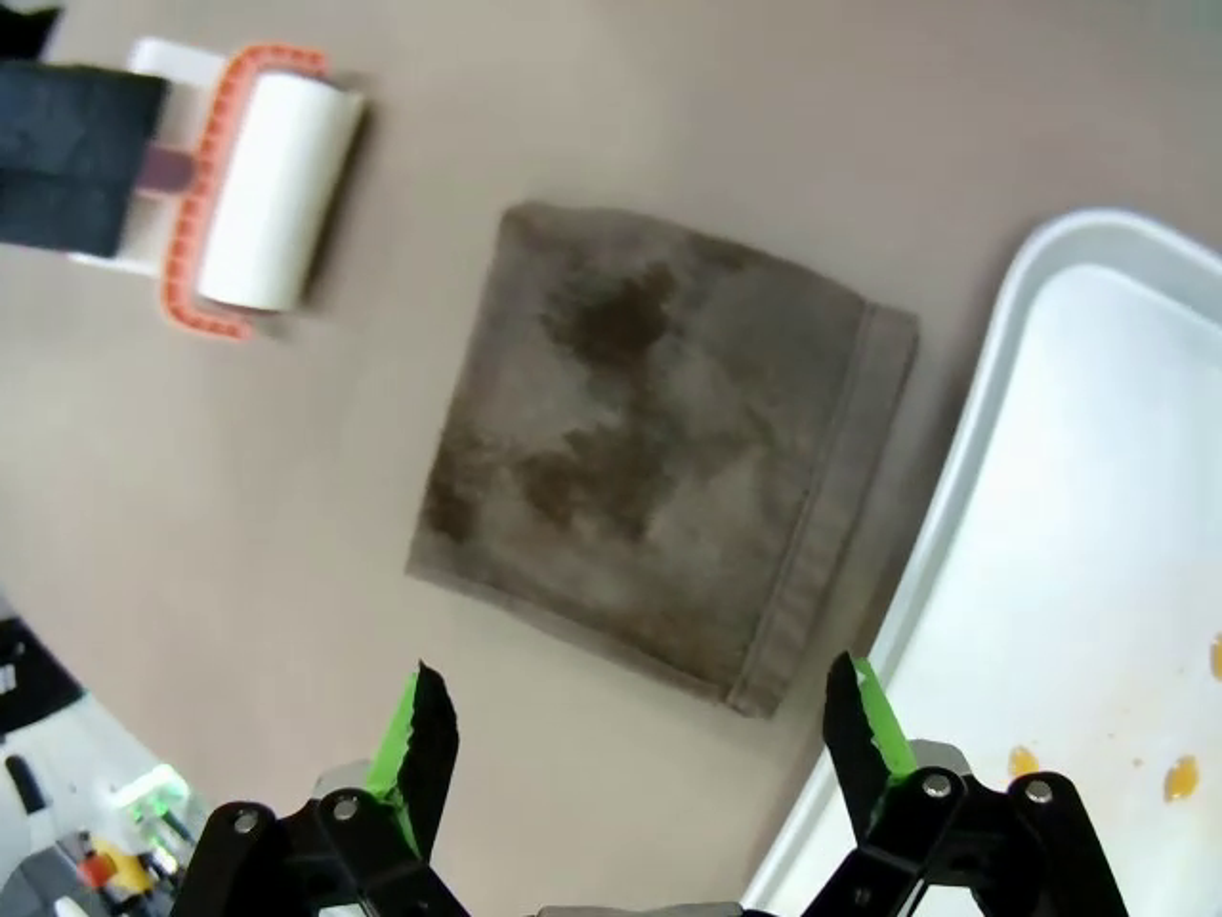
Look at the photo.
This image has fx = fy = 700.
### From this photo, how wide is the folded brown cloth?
16.3 cm

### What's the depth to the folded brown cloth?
25.6 cm

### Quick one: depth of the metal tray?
22.0 cm

